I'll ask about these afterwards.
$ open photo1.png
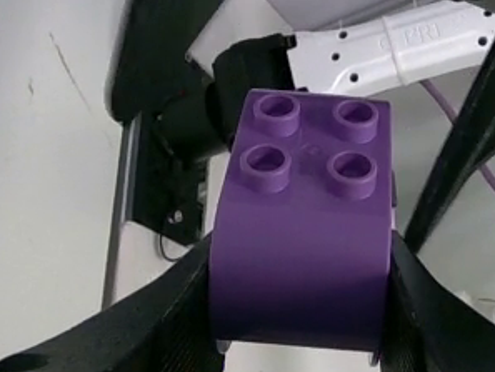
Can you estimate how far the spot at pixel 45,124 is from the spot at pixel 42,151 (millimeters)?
The distance is about 22 mm.
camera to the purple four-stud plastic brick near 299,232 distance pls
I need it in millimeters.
The depth is 111 mm.
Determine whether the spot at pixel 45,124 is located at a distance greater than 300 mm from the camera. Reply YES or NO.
YES
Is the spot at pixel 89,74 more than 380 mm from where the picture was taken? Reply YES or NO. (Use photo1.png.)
YES
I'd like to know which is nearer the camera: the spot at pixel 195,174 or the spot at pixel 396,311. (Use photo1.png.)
The spot at pixel 396,311, I think.
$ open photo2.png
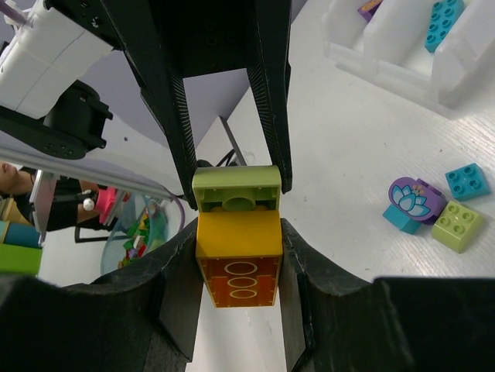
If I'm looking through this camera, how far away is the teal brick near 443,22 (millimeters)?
It's 387 mm away.
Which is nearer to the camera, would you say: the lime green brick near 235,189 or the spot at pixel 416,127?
Closer: the lime green brick near 235,189
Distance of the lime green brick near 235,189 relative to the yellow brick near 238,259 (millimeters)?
About 26 mm.
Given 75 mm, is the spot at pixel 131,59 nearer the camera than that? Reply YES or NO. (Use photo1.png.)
NO
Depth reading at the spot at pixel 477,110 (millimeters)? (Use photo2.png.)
353 mm.
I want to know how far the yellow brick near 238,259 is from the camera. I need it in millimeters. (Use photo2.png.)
Estimated at 112 mm.
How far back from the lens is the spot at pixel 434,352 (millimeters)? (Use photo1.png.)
77 mm or so.
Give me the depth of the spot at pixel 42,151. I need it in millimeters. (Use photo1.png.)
The spot at pixel 42,151 sits about 488 mm away.
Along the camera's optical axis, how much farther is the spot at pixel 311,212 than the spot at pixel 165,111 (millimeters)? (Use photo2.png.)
Depth difference is 404 mm.
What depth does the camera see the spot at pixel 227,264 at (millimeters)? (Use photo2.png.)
It's 115 mm away.
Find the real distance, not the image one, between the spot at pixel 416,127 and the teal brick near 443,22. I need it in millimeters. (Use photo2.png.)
I get 135 mm.
